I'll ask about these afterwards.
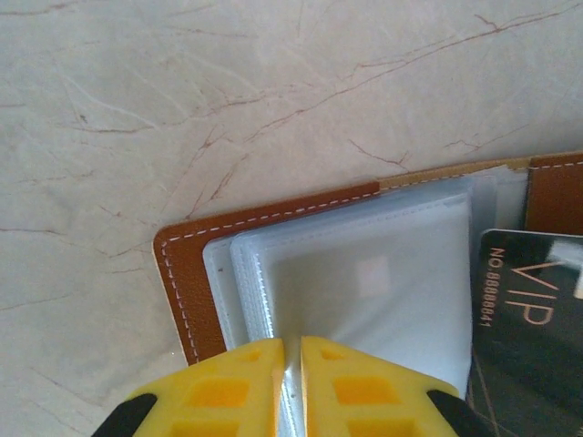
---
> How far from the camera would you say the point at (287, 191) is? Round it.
9 cm
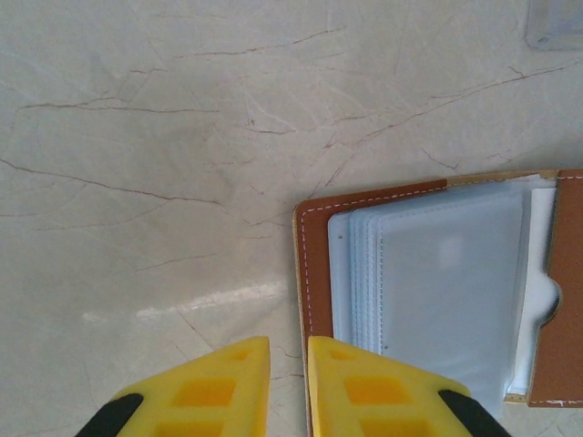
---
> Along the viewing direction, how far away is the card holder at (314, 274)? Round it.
12 cm
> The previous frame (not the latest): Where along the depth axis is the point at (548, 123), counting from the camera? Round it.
10 cm
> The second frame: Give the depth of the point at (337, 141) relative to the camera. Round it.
11 cm
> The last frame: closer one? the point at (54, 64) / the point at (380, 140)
The point at (54, 64)
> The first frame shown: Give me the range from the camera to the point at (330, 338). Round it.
9 cm
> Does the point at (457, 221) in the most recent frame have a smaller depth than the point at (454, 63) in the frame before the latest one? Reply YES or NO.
NO
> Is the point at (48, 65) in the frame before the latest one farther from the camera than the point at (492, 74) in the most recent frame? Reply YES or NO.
NO
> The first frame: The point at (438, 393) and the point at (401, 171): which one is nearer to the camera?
The point at (438, 393)
